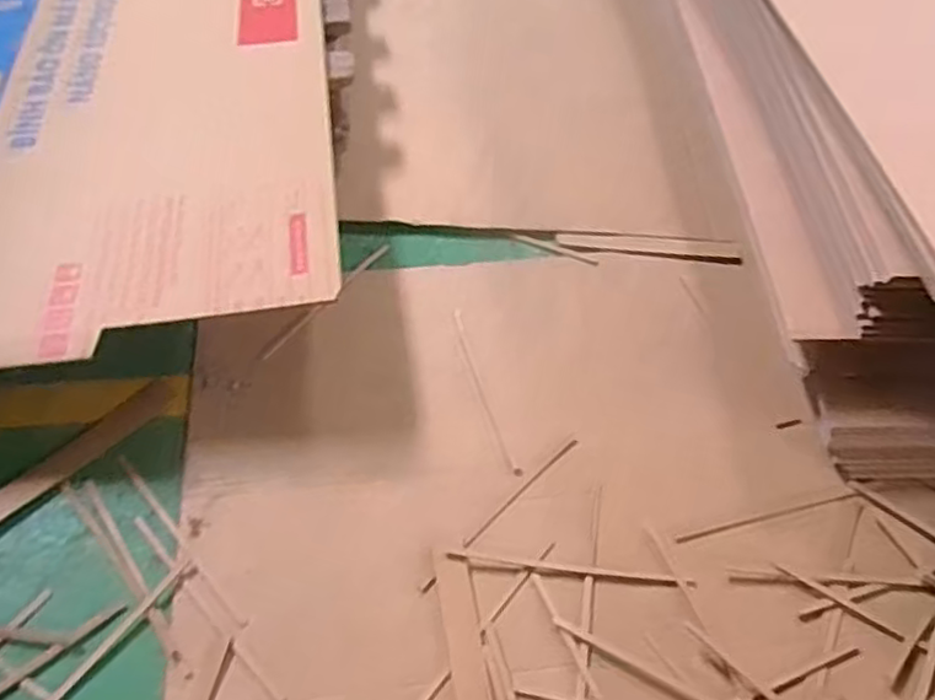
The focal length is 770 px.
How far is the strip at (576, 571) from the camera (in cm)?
73.6
